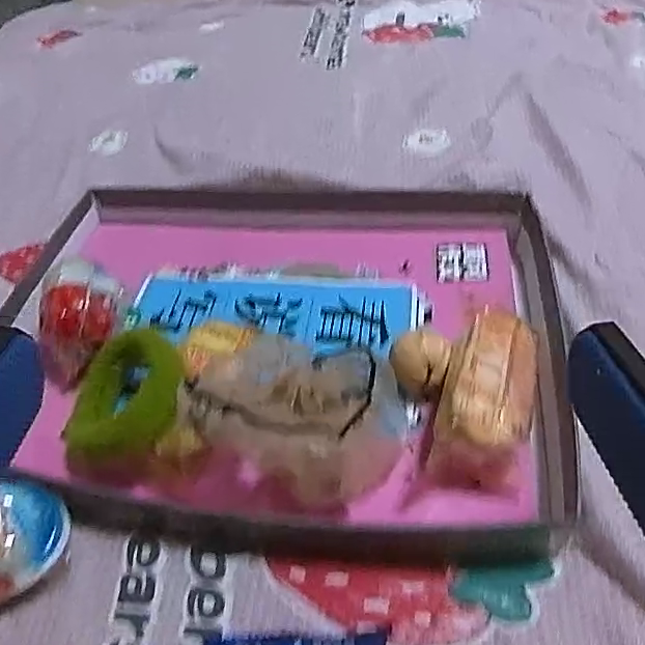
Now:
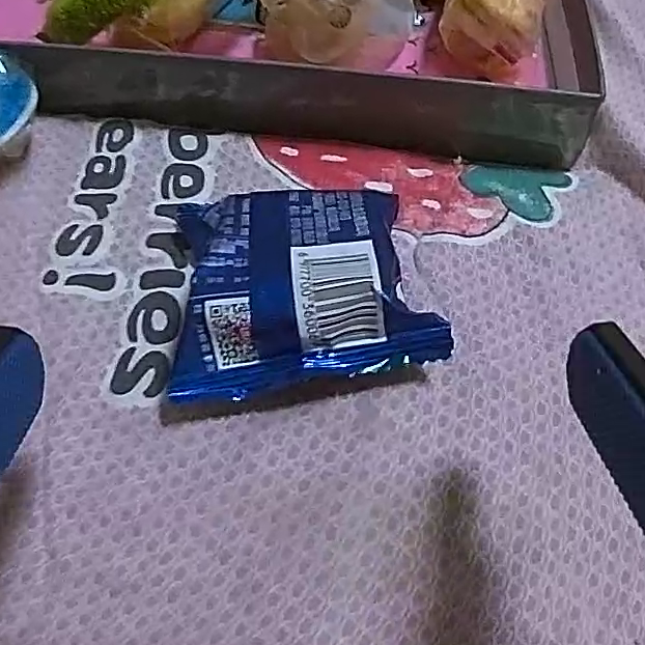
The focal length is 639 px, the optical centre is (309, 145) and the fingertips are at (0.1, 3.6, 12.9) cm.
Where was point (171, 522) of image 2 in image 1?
out of view
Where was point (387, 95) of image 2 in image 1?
[380, 536]
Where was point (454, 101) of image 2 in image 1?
[441, 536]
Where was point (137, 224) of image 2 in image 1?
[169, 644]
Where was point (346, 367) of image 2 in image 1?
out of view
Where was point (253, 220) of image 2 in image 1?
out of view
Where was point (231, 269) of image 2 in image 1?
out of view
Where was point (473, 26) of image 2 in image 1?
[462, 447]
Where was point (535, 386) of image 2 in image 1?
out of view
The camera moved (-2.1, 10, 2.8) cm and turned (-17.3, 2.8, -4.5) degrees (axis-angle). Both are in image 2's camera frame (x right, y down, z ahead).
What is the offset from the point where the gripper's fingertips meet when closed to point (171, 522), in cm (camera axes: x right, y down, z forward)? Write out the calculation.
In image 1: out of view, so can't triangulate
Depth by eye ≈ 13.2 cm
Right of the camera ≈ -3.3 cm
Down from the camera ≈ 9.1 cm
Offset = (right, down, depth) - fingertips = (-3.3, 9.1, 13.2) - (0.1, 3.6, 12.9) = (-3.4, 5.5, 0.3) cm
Between the fingers? no
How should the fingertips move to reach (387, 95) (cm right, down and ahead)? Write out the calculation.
In image 1: (380, 536)
Lens distortion: too large to triangulate
Depth by eye ≈ 22.2 cm
Right of the camera = (x - centre x) × depth / focal length = (387 - 309) × 22.2 / 639 = 2.7 cm
Down from the camera = (y - centre y) × depth / focal length = (95 - 145) × 22.2 / 639 = -1.7 cm
Offset = (right, down, depth) - fingertips = (2.7, -1.7, 22.2) - (0.1, 3.6, 12.9) = (2.6, -5.3, 9.3) cm
Between the fingers? no
